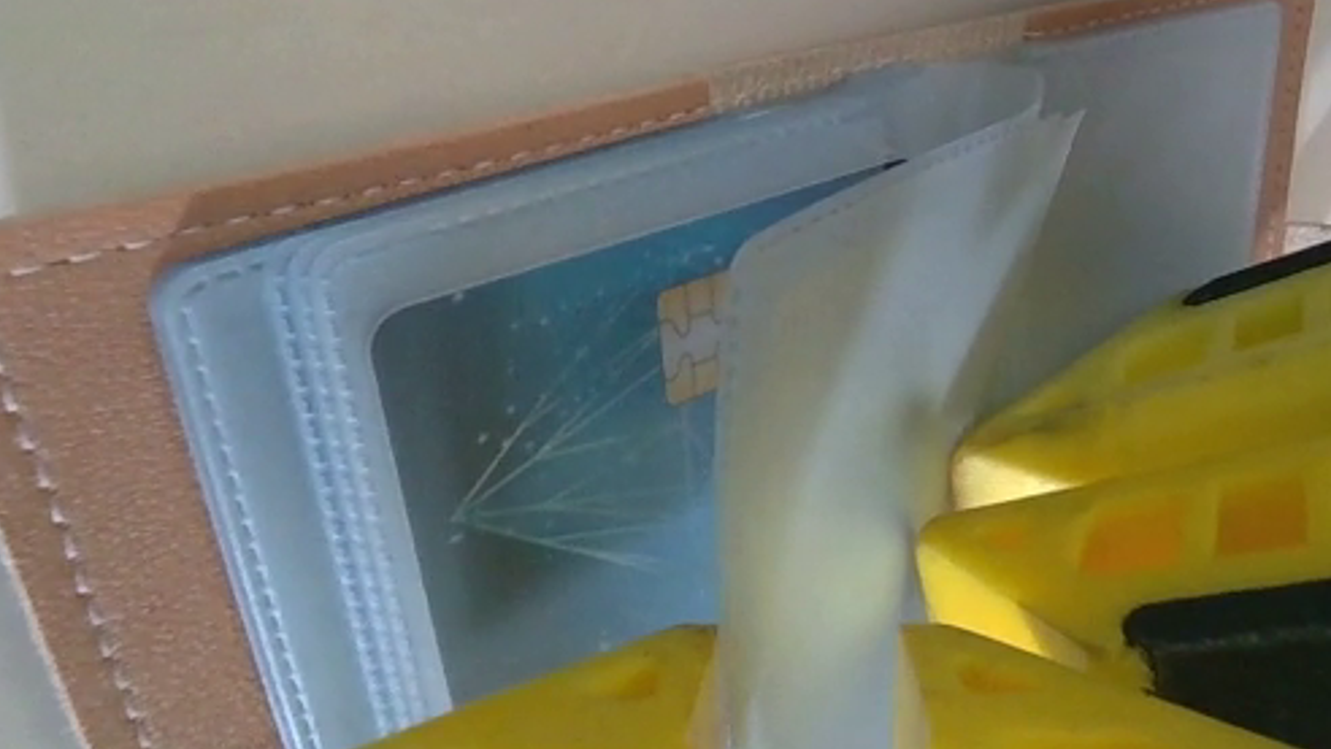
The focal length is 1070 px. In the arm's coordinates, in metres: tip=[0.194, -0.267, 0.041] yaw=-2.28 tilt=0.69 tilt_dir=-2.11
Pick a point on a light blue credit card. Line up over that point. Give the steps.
Light blue credit card: pixel (561, 433)
Where the gripper would land: (736, 618)
Offset right in the picture ≈ -0.012 m
Offset up in the picture ≈ 0.022 m
Picture right, in the arm's axes = (cos(yaw), sin(yaw)) = (cos(-2.28), sin(-2.28)) = (-0.651, -0.759)
Picture up, in the arm's axes = (-sin(yaw), cos(yaw)) = (0.759, -0.651)
Move = offset right * picture right + offset up * picture up = -0.012 * (-0.651, -0.759) + 0.022 * (0.759, -0.651) = (0.025, -0.005) m
Goal = tip + move = (0.194, -0.267) + (0.025, -0.005) = (0.219, -0.272) m
Length of the move = sqrt(0.025^2 + (-0.005)^2) = 0.025 m
Lined up before moving (within 0.02 m)? 0.025 >= 0.02, so no
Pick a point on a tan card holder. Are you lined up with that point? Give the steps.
Tan card holder: pixel (87, 420)
Where the gripper would land: (736, 618)
Offset right in the picture ≈ -0.045 m
Offset up in the picture ≈ 0.031 m
Picture right, in the arm's axes = (cos(yaw), sin(yaw)) = (cos(-2.28), sin(-2.28)) = (-0.651, -0.759)
Picture up, in the arm's axes = (-sin(yaw), cos(yaw)) = (0.759, -0.651)
Move = offset right * picture right + offset up * picture up = -0.045 * (-0.651, -0.759) + 0.031 * (0.759, -0.651) = (0.053, 0.014) m
Goal = tip + move = (0.194, -0.267) + (0.053, 0.014) = (0.247, -0.253) m
Length of the move = sqrt(0.053^2 + 0.014^2) = 0.055 m
Lined up (within 0.02 m)? 0.055 >= 0.02, so no
